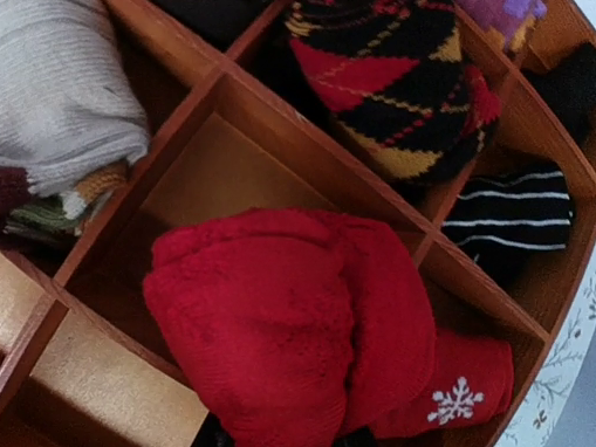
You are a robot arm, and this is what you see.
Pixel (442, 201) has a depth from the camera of 5.3 inches.
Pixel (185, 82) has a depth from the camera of 5.4 inches.
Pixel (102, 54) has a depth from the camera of 4.0 inches.
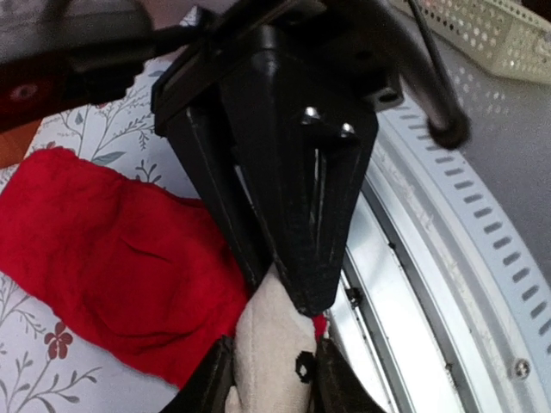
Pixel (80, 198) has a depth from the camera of 5.2 inches.
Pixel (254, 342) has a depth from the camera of 3.1 inches.
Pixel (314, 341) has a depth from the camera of 3.3 inches.
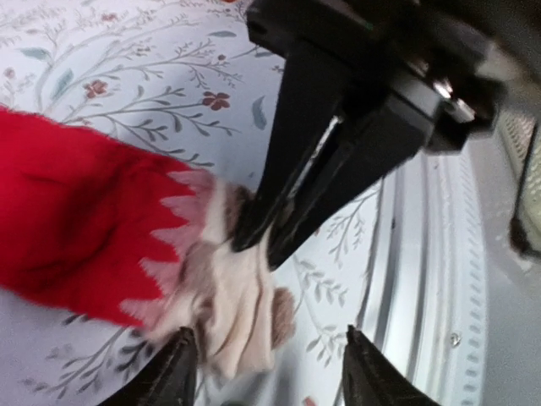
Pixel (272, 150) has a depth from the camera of 3.6 inches.
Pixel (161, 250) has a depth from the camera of 3.9 inches.
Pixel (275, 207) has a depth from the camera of 3.9 inches.
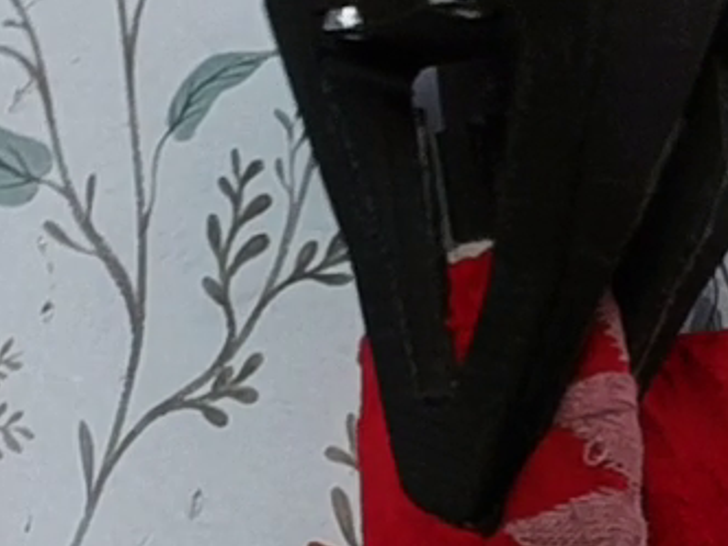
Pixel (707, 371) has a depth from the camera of 4.6 inches.
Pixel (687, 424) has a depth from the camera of 4.4 inches.
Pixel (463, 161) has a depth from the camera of 4.3 inches.
